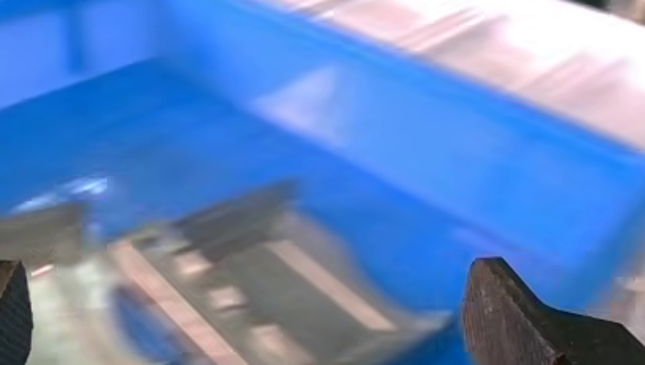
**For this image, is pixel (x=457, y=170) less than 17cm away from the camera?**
no

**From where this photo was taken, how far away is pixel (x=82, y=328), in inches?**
About 10.8in.

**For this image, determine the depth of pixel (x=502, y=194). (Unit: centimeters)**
Approximately 37.5cm.

